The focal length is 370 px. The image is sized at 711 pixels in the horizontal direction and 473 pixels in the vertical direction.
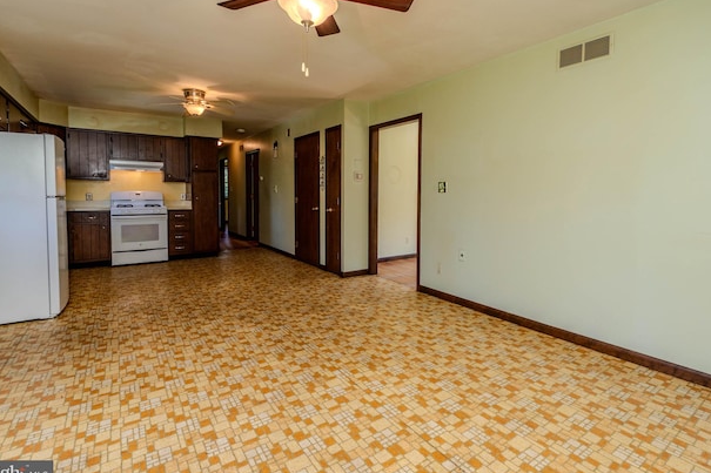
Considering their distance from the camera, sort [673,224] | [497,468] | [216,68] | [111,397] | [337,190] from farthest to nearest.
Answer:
[337,190] → [216,68] → [673,224] → [111,397] → [497,468]

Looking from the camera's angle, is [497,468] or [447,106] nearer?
[497,468]

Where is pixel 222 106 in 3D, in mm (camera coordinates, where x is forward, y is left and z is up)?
(5718, 2070, 2028)

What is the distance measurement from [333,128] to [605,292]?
411 cm

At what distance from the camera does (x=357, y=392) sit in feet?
7.65

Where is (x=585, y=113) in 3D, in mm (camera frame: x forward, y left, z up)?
(3070, -1880, 1008)

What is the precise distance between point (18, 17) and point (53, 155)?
46.2 inches

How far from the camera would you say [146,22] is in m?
2.98

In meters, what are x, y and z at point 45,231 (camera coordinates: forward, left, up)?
(3.51, 3.00, 0.04)

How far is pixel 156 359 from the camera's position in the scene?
2738 millimetres

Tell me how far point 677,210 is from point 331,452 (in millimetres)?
2782

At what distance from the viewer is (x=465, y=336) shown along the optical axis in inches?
131

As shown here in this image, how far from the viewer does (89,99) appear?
5.40 m

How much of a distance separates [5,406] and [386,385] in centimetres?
225

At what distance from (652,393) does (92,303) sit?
515 centimetres

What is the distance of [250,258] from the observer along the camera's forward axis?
7.02m

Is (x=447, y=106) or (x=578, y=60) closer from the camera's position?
(x=578, y=60)

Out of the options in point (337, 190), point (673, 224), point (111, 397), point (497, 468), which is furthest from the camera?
point (337, 190)

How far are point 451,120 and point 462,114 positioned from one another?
0.15 meters

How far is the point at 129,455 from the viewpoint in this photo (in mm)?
1726

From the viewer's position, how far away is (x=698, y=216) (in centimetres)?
254

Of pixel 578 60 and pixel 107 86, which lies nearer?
pixel 578 60

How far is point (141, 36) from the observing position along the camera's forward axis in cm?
324
